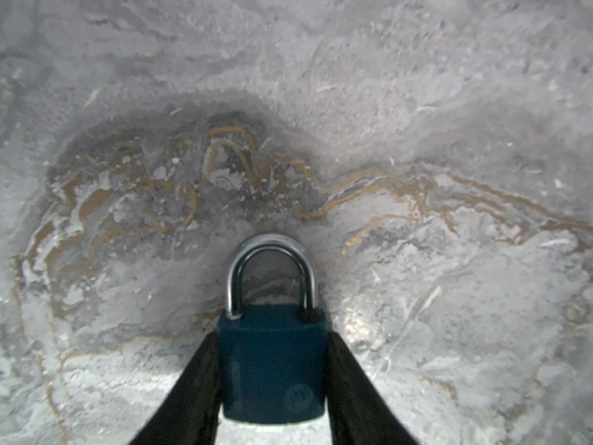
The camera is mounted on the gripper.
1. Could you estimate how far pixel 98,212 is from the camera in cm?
8.3 cm
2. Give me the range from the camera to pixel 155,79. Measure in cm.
7.6 cm
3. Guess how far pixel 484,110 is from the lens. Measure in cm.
8.7 cm
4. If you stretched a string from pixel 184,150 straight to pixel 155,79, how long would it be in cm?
2.3 cm
